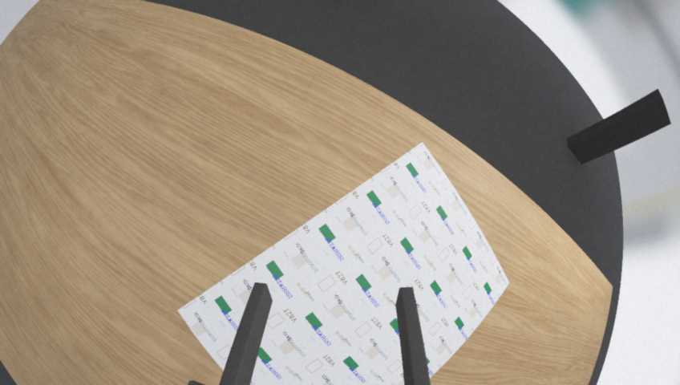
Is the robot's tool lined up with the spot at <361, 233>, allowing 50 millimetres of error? Yes
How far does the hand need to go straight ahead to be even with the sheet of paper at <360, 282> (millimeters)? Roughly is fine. Around 63 millimetres
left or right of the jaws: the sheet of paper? Right
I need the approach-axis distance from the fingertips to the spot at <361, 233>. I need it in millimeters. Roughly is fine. Around 94 millimetres
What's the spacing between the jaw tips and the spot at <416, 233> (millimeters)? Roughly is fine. Around 135 millimetres
